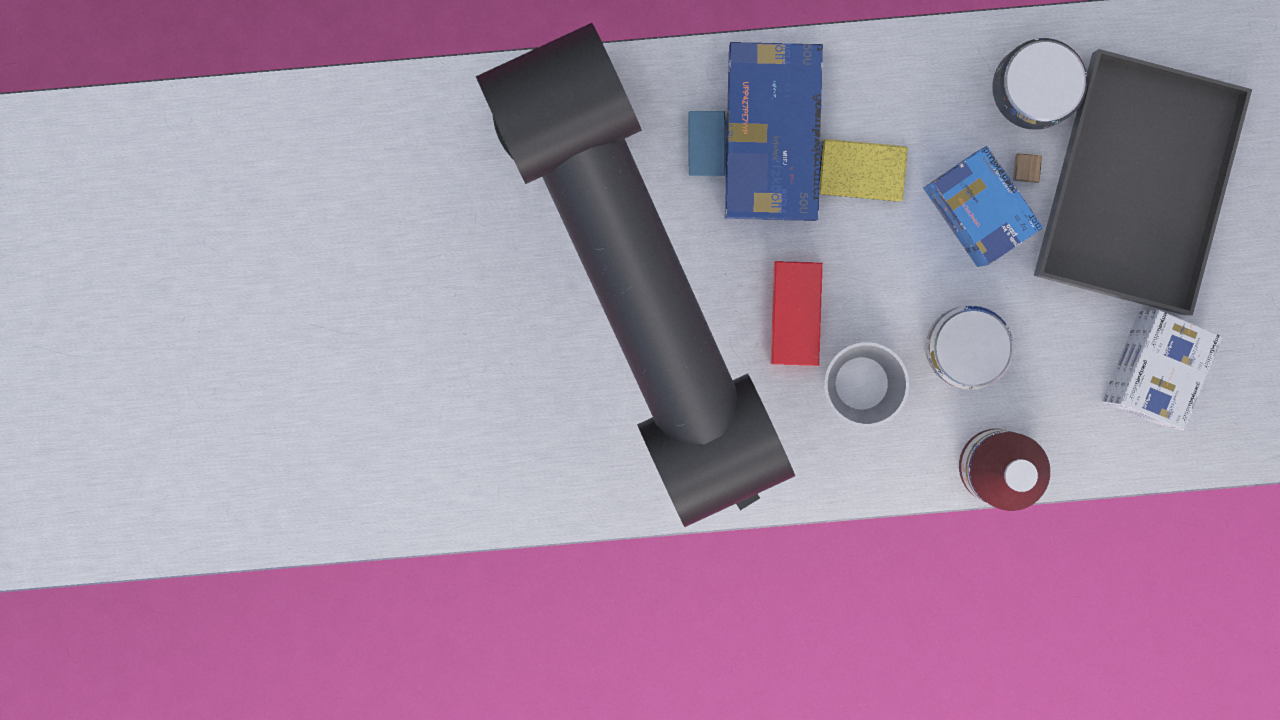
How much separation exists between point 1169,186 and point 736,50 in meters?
0.464

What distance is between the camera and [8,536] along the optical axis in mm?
4438

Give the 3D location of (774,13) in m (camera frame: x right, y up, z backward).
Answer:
(0.155, 0.399, -5.045)

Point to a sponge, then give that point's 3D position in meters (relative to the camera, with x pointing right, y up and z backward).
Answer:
(863, 170), at (0.225, 0.191, -4.409)

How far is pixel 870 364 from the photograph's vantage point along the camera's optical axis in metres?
4.432

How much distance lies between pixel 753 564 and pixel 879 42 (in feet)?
2.750

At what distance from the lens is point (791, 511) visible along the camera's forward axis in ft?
14.557

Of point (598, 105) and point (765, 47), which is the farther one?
point (765, 47)

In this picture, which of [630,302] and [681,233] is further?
[681,233]

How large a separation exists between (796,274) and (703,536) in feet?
2.384

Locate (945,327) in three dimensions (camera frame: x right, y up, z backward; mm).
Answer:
(302, 32, -4330)

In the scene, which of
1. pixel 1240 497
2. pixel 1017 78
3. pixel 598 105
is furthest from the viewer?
pixel 1240 497

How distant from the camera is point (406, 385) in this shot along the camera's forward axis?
4.436 metres

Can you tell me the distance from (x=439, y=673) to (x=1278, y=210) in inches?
46.81

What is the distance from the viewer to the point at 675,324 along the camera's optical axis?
3.879 meters

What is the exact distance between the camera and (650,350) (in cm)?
388.8

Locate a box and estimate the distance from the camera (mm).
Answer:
(983,207), 4278 mm

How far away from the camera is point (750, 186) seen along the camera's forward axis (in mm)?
4365

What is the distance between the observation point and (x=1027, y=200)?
4.435 m
